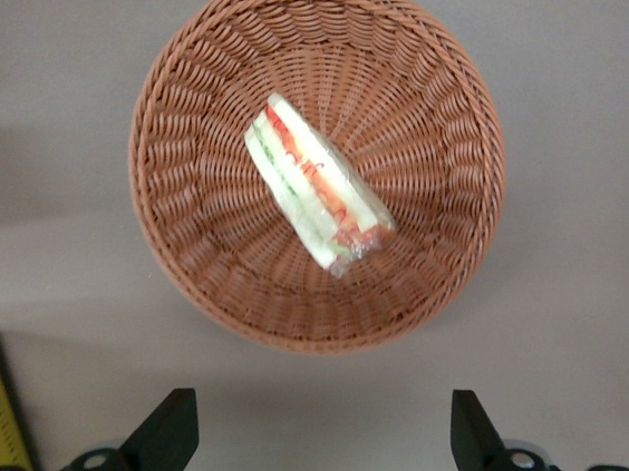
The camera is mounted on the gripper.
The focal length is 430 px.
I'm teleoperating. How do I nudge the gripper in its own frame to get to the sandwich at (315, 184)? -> 0.017 m to the left, 0.079 m up, 0.142 m forward
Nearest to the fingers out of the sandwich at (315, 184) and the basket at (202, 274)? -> The sandwich
